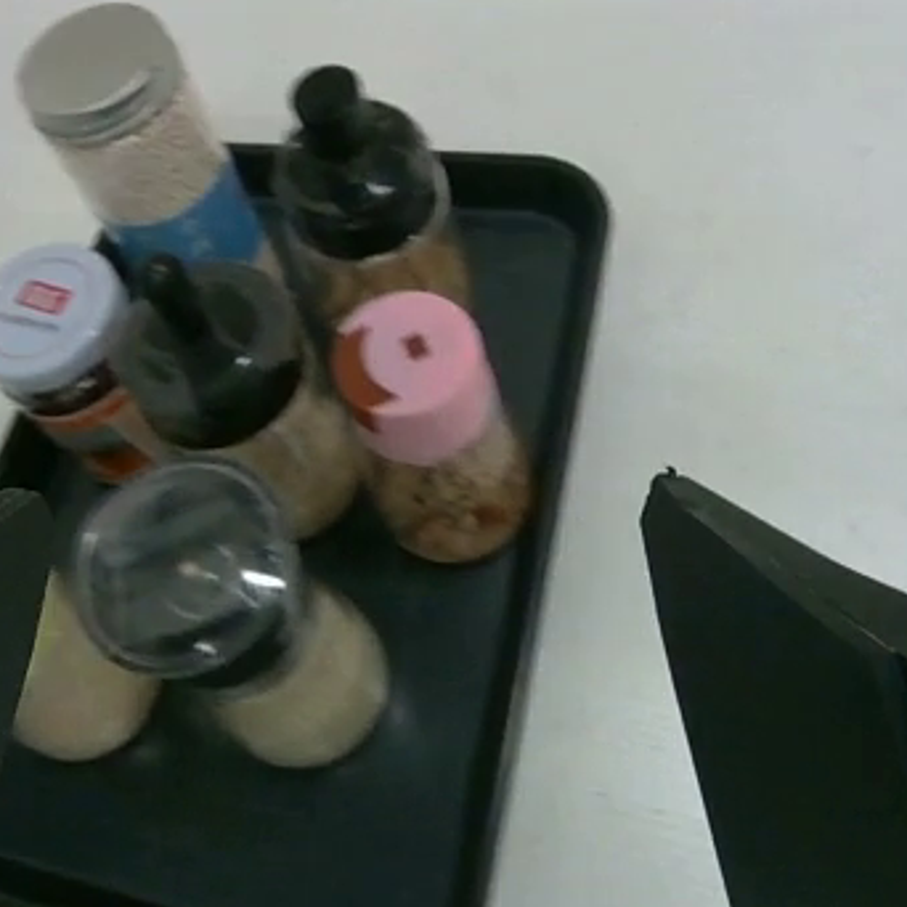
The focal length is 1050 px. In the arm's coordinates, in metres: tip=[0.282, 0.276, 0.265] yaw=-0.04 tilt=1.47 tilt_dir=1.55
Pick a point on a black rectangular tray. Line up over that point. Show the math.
Black rectangular tray: pixel (282, 881)
Going straight down, the gripper lands at: (536, 834)
Error right in the image ≈ -0.088 m
Error up in the image ≈ -0.011 m
Image right, in the arm's axes = (cos(yaw), sin(yaw)) = (cos(-0.04), sin(-0.04)) = (0.999, -0.040)
Image up, in the arm's axes = (-sin(yaw), cos(yaw)) = (0.040, 0.999)
Move = error right · image right + error up · image up = -0.088 · (0.999, -0.040) + (-0.011) · (0.040, 0.999) = (-0.088, -0.007) m
Goal = tip + move = (0.282, 0.276) + (-0.088, -0.007) = (0.194, 0.269) m
Length of the move = √((-0.088)² + (-0.007)²) = 0.088 m
Lined up before moving (within 0.02 m)? 0.088 ≥ 0.02, so no
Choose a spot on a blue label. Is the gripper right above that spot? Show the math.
Blue label: pixel (218, 229)
Going straight down, the gripper lands at: (536, 834)
Error right in the image ≈ -0.100 m
Error up in the image ≈ 0.220 m
Image right, in the arm's axes = (cos(yaw), sin(yaw)) = (cos(-0.04), sin(-0.04)) = (0.999, -0.040)
Image up, in the arm's axes = (-sin(yaw), cos(yaw)) = (0.040, 0.999)
Move = error right · image right + error up · image up = -0.100 · (0.999, -0.040) + 0.220 · (0.040, 0.999) = (-0.091, 0.224) m
Goal = tip + move = (0.282, 0.276) + (-0.091, 0.224) = (0.191, 0.500) m
Length of the move = √((-0.091)² + 0.224²) = 0.242 m
Lined up (within 0.02 m)? 0.242 ≥ 0.02, so no
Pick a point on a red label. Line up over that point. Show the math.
Red label: pixel (46, 298)
Going straight down, the gripper lands at: (536, 834)
Error right in the image ≈ -0.155 m
Error up in the image ≈ 0.176 m
Image right, in the arm's axes = (cos(yaw), sin(yaw)) = (cos(-0.04), sin(-0.04)) = (0.999, -0.040)
Image up, in the arm's axes = (-sin(yaw), cos(yaw)) = (0.040, 0.999)
Move = error right · image right + error up · image up = -0.155 · (0.999, -0.040) + 0.176 · (0.040, 0.999) = (-0.148, 0.182) m
Goal = tip + move = (0.282, 0.276) + (-0.148, 0.182) = (0.134, 0.458) m
Length of the move = √((-0.148)² + 0.182²) = 0.235 m
Lined up before moving (within 0.02 m)? 0.235 ≥ 0.02, so no
